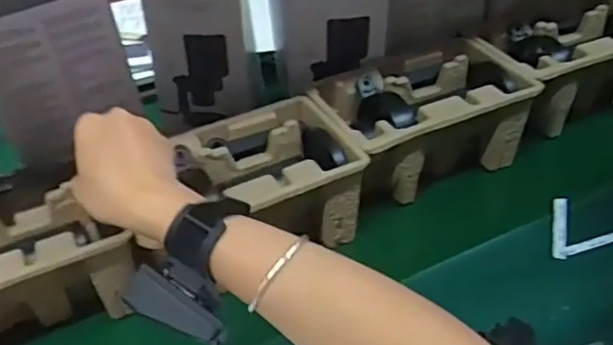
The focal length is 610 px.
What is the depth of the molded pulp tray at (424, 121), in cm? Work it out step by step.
Endpoints: (307, 94), (542, 84)
True size ≈ 27.0 cm
Apparent size = √((542 - 307)² + (94 - 84)²) = 235 px
Depth = focal length × true size / apparent size = 610 × 27.0 / 235 = 70.1 cm
